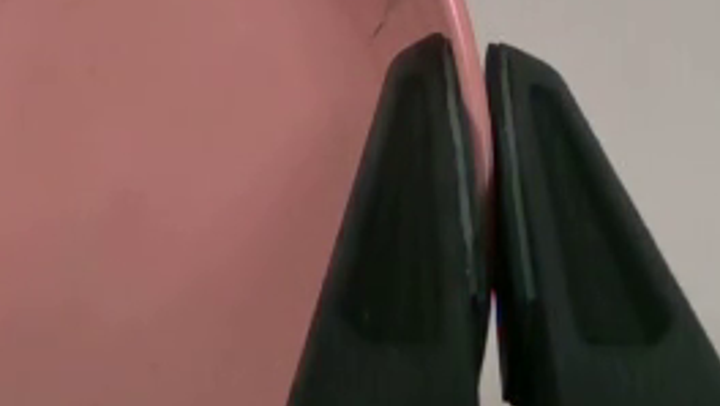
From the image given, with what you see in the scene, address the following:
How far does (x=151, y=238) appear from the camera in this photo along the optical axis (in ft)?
0.587

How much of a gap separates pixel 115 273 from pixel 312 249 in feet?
0.161

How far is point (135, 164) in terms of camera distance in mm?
183

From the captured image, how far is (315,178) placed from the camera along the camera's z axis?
156mm

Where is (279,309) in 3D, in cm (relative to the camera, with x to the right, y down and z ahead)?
(-1.4, 1.8, 15.8)

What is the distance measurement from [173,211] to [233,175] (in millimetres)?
16

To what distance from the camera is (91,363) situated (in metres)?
0.184

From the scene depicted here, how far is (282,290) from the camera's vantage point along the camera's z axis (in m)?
0.159

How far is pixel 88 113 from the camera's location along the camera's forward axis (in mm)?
191

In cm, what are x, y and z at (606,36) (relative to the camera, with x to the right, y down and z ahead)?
(15.6, -10.6, 55.4)

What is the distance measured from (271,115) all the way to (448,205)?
0.233ft

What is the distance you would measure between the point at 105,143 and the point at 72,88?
1.6 cm

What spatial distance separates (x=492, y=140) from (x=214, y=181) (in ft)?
0.233

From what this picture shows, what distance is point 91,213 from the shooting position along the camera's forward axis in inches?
7.42

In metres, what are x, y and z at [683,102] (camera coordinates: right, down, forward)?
(0.191, -0.060, 0.520)

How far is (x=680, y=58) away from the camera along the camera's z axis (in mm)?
545

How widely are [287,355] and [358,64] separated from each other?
51 millimetres

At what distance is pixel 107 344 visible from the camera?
18.2 centimetres
